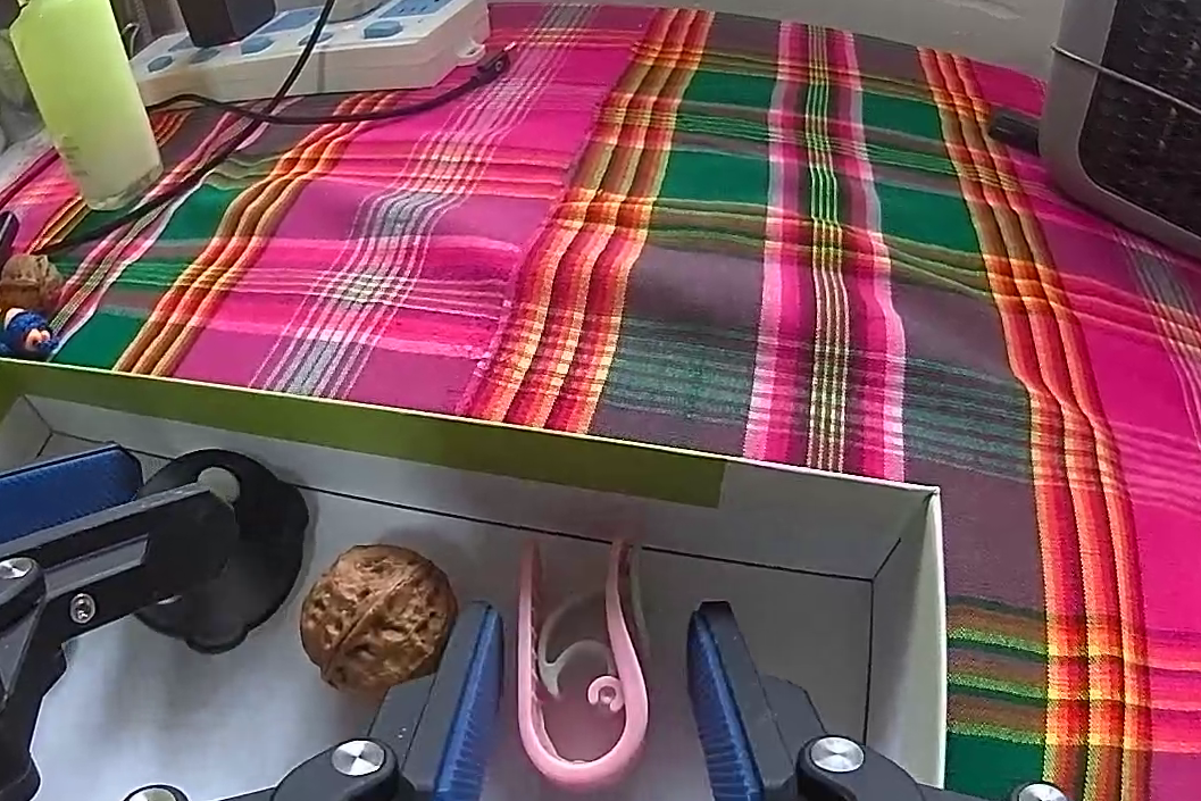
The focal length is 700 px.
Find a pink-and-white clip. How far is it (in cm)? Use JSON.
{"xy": [615, 689], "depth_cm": 11.1}
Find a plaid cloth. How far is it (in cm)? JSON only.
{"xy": [709, 232], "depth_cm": 20.5}
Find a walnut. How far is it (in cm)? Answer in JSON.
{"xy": [375, 627], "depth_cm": 11.4}
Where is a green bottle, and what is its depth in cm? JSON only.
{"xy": [66, 32], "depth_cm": 18.9}
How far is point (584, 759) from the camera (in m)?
0.11
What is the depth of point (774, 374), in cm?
17.1
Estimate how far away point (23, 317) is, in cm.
18.6
